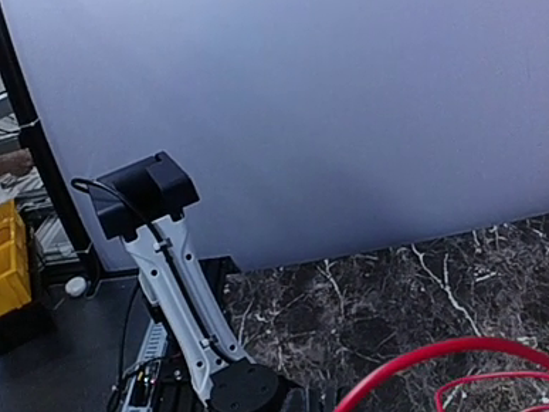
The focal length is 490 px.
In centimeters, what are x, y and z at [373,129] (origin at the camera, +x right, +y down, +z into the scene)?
(17.1, -13.0, 81.7)

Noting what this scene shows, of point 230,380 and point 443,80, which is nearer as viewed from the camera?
point 230,380

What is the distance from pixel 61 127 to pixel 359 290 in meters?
0.607

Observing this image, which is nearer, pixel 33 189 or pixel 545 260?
pixel 545 260

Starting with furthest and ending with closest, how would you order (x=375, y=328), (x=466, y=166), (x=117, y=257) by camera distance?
(x=117, y=257), (x=466, y=166), (x=375, y=328)

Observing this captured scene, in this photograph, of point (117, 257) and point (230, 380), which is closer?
point (230, 380)

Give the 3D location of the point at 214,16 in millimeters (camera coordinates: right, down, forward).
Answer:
(-98, -297, 725)

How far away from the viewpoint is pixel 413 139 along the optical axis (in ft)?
2.702

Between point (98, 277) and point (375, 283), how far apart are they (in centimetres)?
56.9

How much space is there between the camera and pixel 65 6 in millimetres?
719

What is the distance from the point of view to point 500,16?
27.51 inches

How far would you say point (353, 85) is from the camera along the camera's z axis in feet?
2.548

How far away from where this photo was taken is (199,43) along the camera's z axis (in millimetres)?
750

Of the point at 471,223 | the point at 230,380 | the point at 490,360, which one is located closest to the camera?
the point at 230,380

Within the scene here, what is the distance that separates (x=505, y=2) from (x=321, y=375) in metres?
0.655

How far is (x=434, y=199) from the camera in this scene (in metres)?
0.884

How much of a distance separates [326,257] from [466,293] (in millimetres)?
309

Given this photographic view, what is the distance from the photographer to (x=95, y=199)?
0.454m

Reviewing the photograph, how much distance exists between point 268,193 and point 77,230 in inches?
15.83

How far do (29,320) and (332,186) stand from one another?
629 mm

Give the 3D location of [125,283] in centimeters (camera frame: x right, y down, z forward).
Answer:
(-30.4, 16.0, 95.7)

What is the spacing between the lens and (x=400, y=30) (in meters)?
0.724

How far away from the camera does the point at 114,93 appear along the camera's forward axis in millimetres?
799
